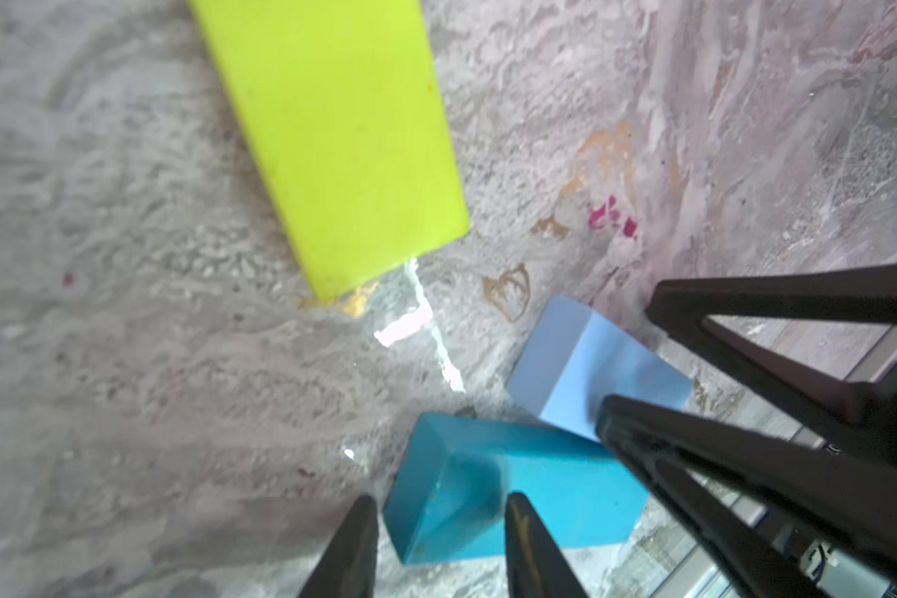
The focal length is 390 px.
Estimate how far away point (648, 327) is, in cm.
13.3
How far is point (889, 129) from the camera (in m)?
0.180
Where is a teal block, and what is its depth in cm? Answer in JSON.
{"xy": [472, 462], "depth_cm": 8.9}
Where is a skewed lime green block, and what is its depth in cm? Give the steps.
Position in the image: (308, 13)
Edge pixels: (241, 125), (429, 47)
Span in pixels = sqrt((429 - 241)**2 + (125 - 47)**2) = 204 px
Actual span ~ 3.0 cm
Distance = focal length * actual span / span in pixels = 390 * 3.0 / 204 = 5.7 cm
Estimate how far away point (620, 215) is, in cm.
11.2
